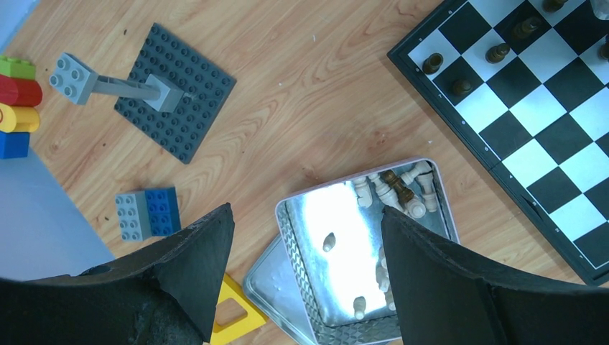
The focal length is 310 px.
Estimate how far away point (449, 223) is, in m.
0.32
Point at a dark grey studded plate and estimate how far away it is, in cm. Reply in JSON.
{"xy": [170, 60], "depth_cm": 38.4}
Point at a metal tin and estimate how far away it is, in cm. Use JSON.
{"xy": [320, 211], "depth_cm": 37.4}
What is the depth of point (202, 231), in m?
0.11
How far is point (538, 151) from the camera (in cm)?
30.1
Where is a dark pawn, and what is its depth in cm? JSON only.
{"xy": [498, 52], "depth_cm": 28.2}
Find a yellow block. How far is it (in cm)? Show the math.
Location: (19, 118)
Opposite edges: (20, 106), (20, 131)
Size in the image = 131 − 106 = 25 px
Real size ≈ 3.6 cm
Depth = focal length × real size ÷ size in the image = 310 × 3.6 ÷ 25 = 44.6 cm
